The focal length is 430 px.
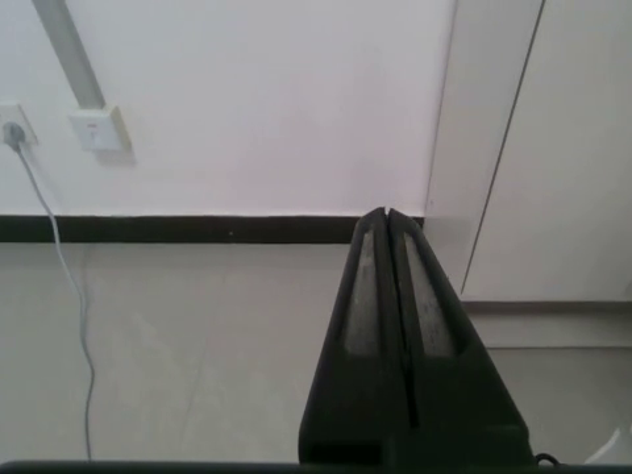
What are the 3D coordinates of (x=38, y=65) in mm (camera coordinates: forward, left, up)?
(745, 456, 284)

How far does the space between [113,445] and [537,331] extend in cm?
76.3

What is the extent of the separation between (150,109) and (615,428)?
986 millimetres

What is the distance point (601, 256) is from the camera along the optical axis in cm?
60.5

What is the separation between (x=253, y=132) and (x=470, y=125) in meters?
0.399

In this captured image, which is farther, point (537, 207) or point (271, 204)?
point (271, 204)

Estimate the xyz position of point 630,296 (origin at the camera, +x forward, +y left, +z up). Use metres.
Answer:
(0.683, -0.535, -0.102)

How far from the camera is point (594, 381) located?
0.743 m

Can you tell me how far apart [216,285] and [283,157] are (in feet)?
0.968

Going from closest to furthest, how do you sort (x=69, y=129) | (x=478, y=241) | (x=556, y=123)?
(x=556, y=123), (x=478, y=241), (x=69, y=129)

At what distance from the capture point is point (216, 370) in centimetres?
77.9

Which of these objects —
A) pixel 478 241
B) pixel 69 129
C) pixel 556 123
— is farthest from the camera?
pixel 69 129

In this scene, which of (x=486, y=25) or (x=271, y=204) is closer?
(x=486, y=25)

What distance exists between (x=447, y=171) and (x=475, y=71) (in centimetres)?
19.9

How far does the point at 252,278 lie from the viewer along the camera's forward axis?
90.7 cm

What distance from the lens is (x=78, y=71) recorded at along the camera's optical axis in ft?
2.411

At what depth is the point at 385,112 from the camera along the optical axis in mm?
771

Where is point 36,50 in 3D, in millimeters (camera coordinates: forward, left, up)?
(729, 451, 301)

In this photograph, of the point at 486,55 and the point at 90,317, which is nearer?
the point at 486,55

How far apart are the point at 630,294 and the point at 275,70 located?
715 millimetres

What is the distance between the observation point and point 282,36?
0.699 metres

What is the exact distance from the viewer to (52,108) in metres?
0.792

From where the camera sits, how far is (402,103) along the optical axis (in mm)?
758
